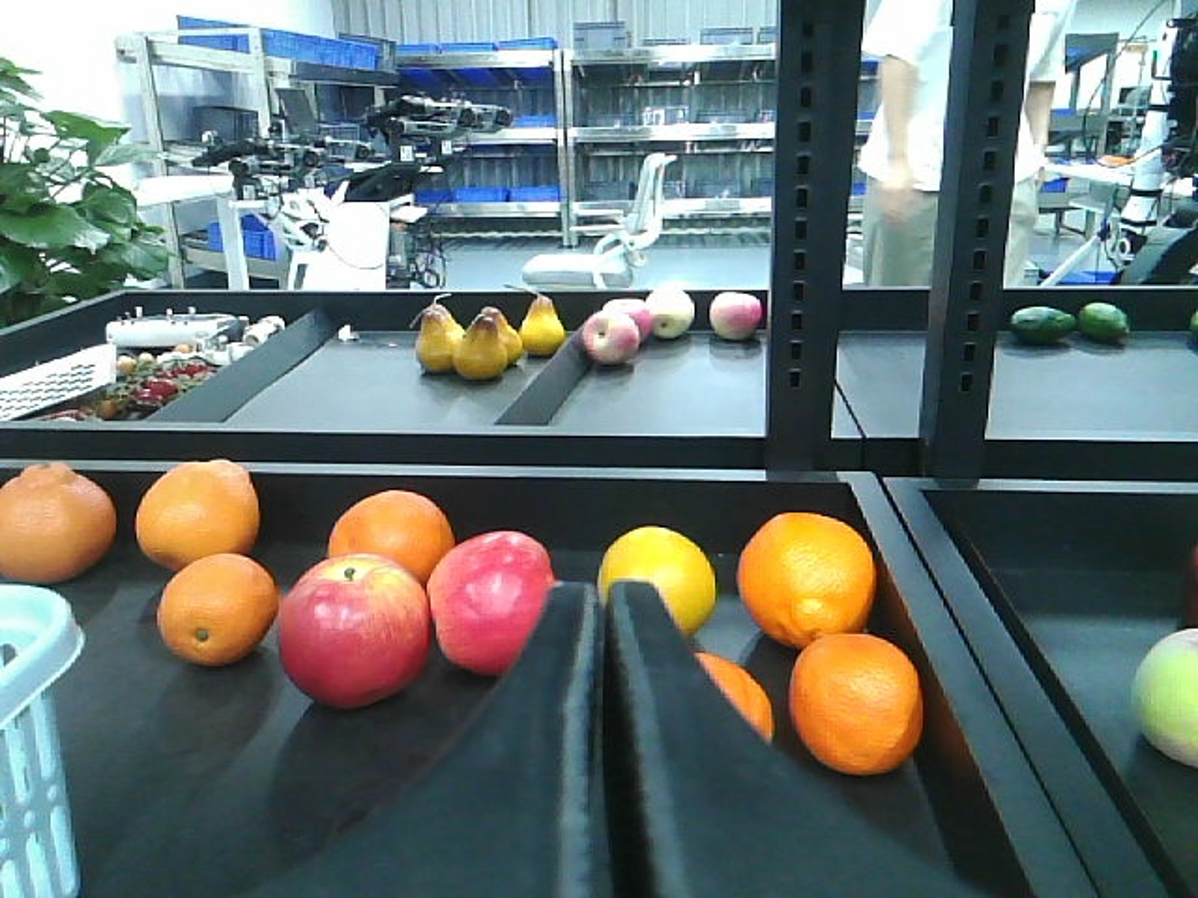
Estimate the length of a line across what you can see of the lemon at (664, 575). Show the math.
Physical size ≈ 8.2 cm
Endpoints: (606, 549), (716, 598)
Size in the image = √((716 - 606)² + (598 - 549)²) = 120 px
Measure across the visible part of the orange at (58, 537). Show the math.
Physical size ≈ 9.6 cm
Endpoints: (58, 463), (58, 582)
Size in the image = 582 - 463 = 119 px
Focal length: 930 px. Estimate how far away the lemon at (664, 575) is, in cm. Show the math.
Depth = focal length · physical size / size in the image = 930 · 8.2 / 120 = 63.5 cm
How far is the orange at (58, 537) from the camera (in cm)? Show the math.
Depth = focal length · physical size / size in the image = 930 · 9.6 / 119 = 75.0 cm
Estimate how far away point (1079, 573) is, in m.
0.745
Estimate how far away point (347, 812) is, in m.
0.505
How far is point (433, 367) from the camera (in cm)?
131.7
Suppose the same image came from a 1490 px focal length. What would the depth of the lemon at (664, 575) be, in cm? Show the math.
Depth = focal length · physical size / size in the image = 1490 · 8.2 / 120 = 101.8 cm
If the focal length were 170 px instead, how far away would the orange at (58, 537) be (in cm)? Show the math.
Depth = focal length · physical size / size in the image = 170 · 9.6 / 119 = 13.7 cm
